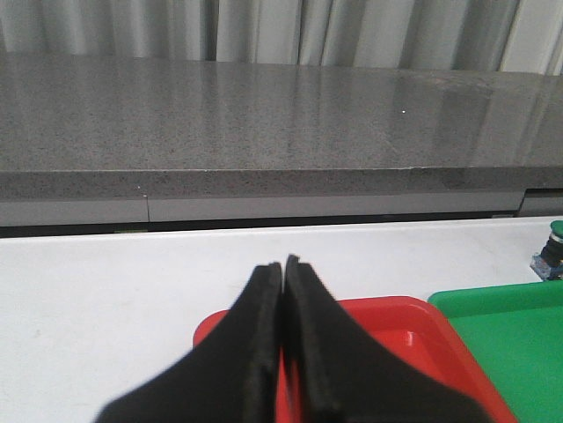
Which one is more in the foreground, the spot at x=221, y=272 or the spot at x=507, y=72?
spot at x=221, y=272
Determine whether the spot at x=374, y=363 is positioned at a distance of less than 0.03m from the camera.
No.
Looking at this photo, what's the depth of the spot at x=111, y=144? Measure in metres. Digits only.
0.620
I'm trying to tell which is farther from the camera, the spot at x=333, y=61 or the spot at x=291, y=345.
spot at x=333, y=61
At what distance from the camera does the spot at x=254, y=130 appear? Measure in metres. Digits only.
0.718
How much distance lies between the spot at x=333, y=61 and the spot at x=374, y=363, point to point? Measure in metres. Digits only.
1.167
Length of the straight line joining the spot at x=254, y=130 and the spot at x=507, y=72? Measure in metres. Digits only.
0.960
